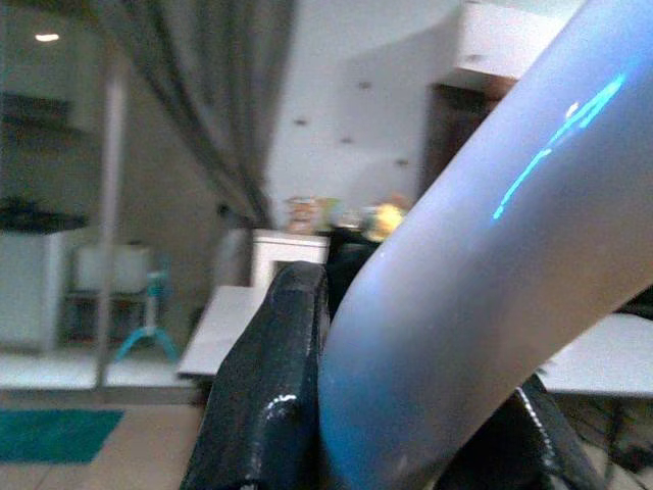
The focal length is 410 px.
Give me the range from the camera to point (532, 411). 6.0 cm.
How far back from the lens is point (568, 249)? 5.3 cm.
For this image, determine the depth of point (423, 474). 6.0 cm.
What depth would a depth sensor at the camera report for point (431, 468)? 5.9 cm.
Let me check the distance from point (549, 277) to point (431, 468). 3.2 cm.
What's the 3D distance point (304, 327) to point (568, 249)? 4.0 cm.
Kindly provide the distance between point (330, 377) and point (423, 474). 2.0 cm.
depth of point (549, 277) 5.4 cm.
